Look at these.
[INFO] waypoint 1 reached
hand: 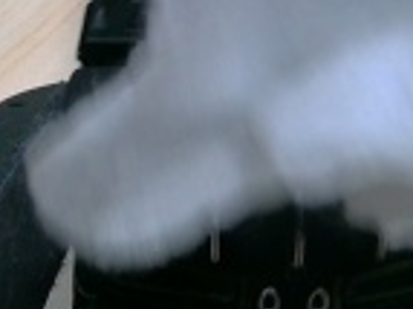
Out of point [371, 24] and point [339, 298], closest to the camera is point [371, 24].
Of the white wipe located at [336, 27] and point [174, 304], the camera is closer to the white wipe located at [336, 27].
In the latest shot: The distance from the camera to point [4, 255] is 7.2cm.
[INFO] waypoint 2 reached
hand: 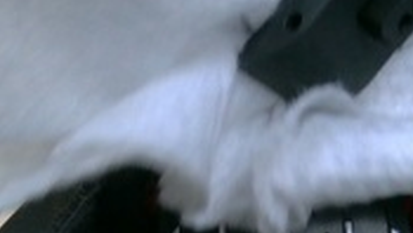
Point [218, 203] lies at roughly 7.8cm from the camera.
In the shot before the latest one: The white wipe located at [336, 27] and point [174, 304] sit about 4.6cm from each other.
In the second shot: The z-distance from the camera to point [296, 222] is 7.4cm.
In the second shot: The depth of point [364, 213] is 7.9cm.
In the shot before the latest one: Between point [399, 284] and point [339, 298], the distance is 0.9cm.
